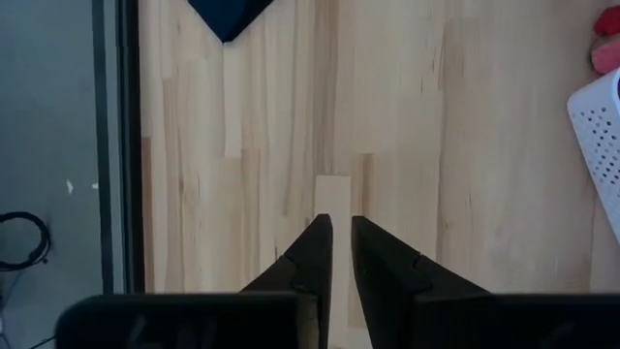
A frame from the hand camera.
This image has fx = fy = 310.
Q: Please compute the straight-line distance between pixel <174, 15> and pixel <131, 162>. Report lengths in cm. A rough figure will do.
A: The real-world distance between pixel <174, 15> and pixel <131, 162> is approximately 20cm.
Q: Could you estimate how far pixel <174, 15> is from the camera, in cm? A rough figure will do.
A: Seen from the camera, pixel <174, 15> lies at a depth of 41cm.
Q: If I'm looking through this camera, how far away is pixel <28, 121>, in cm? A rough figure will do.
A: The camera is separated from pixel <28, 121> by 155cm.
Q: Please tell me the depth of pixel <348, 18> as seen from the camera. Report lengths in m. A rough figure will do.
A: Pixel <348, 18> appears at a camera distance of 0.35m.
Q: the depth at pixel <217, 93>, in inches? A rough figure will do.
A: Along the camera's viewing axis, pixel <217, 93> is 16in out.
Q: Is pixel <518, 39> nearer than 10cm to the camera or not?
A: No.
